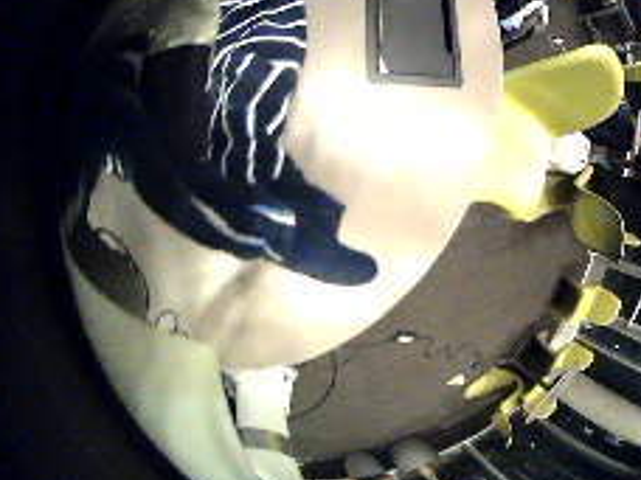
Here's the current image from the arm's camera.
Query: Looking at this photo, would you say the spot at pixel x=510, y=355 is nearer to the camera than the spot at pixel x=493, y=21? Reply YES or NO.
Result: NO
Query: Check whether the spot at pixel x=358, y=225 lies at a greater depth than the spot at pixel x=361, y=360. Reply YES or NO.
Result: NO
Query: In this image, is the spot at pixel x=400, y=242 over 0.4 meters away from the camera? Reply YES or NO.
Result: NO
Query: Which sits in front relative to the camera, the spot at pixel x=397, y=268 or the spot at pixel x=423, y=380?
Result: the spot at pixel x=397, y=268
